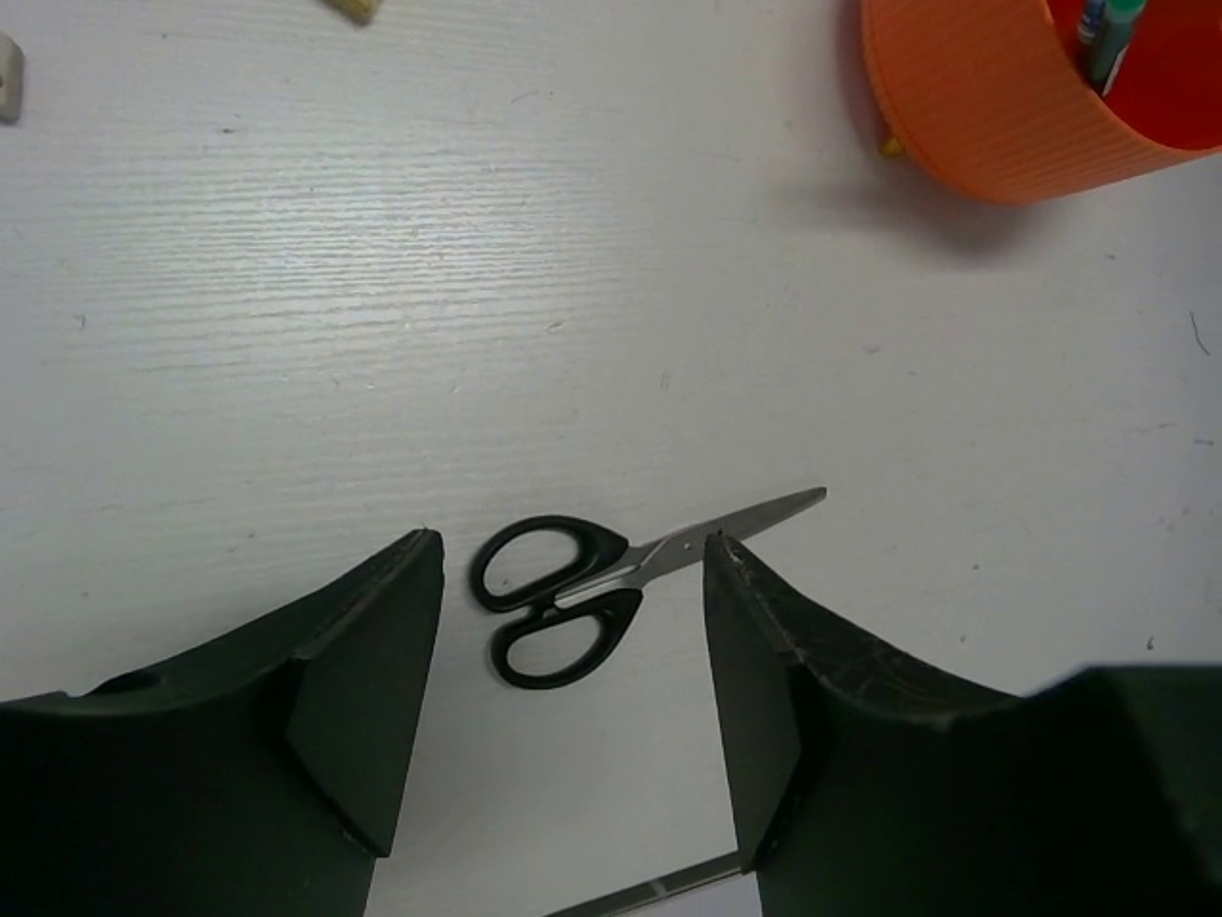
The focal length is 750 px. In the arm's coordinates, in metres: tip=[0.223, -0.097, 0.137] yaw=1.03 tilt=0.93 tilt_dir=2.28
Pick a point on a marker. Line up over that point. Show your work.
Marker: pixel (1110, 42)
Where the gripper would land: (446, 505)
Error right in the image: about 0.189 m
Error up in the image: about 0.148 m
Image right, in the arm's axes = (cos(yaw), sin(yaw)) = (cos(1.03), sin(1.03)) = (0.515, 0.857)
Image up, in the arm's axes = (-sin(yaw), cos(yaw)) = (-0.857, 0.515)
Move = error right * image right + error up * image up = 0.189 * (0.515, 0.857) + 0.148 * (-0.857, 0.515) = (-0.030, 0.238) m
Goal = tip + move = (0.223, -0.097) + (-0.030, 0.238) = (0.193, 0.141) m
Distance to move = sqrt((-0.030)^2 + 0.238^2) = 0.240 m
Lined up to begin with (within 0.02 m)? 0.240 >= 0.02, so no
